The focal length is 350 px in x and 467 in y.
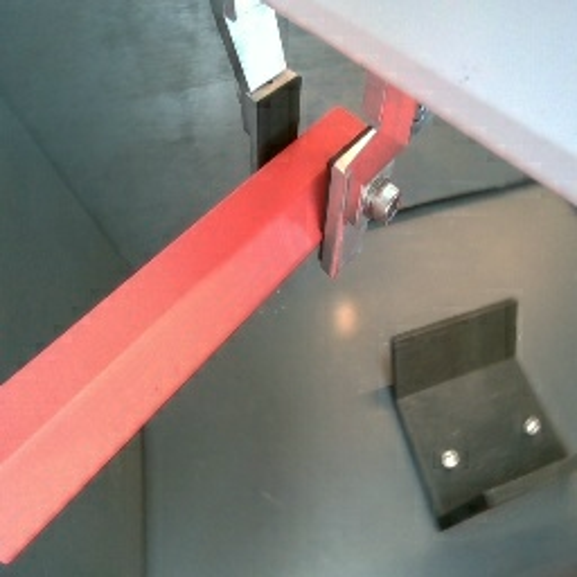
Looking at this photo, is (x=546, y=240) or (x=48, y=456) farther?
(x=546, y=240)

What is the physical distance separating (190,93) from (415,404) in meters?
0.285

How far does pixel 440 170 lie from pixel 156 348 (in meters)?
0.374

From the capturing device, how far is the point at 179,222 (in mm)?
336

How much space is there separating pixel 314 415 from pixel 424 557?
107 mm

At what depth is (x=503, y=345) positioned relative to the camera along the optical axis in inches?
12.05

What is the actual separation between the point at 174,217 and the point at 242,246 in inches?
9.57

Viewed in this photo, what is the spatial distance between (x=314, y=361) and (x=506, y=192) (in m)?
0.291

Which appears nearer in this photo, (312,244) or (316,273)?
(312,244)

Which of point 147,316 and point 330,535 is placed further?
point 330,535

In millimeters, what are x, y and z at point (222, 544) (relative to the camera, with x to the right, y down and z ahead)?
(-42, 134, 247)

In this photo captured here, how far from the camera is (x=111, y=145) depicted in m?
0.314

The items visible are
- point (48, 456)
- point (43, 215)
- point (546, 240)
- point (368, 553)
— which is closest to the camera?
point (48, 456)

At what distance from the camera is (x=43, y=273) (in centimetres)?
25.8

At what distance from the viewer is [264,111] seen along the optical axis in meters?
0.131

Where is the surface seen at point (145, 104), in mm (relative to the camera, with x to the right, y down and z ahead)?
(-123, -126, 315)

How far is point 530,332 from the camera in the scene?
0.331 meters

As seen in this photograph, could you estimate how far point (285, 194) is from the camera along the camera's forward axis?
0.399 feet

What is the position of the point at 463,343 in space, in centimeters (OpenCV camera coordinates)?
(15.3, 3.3, 29.6)

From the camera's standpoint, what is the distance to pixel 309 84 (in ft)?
1.133

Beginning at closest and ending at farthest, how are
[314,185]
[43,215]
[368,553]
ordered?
[314,185]
[368,553]
[43,215]

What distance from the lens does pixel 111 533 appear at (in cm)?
22.6

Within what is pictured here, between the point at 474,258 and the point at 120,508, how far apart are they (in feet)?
1.195
